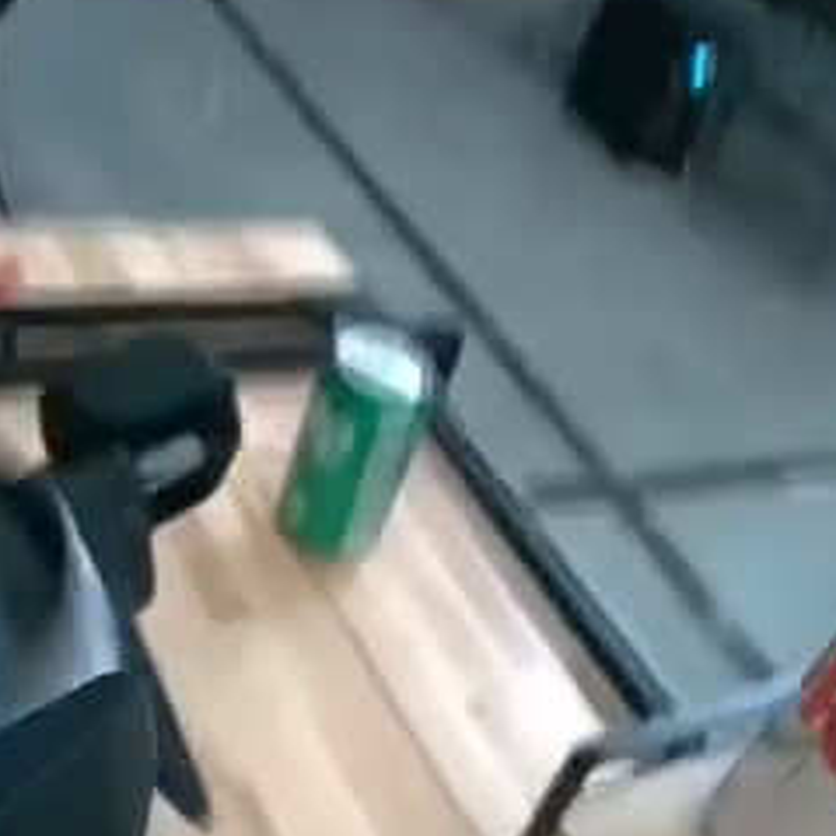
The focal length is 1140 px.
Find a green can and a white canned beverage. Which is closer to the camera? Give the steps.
Green can: pixel (376, 393), depth: about 58.9 cm
White canned beverage: pixel (820, 827), depth: about 36.1 cm
Compare the depths: 36.1 < 58.9
Answer: white canned beverage
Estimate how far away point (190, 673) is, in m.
0.569
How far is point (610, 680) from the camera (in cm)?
66.3
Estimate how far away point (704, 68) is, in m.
3.297
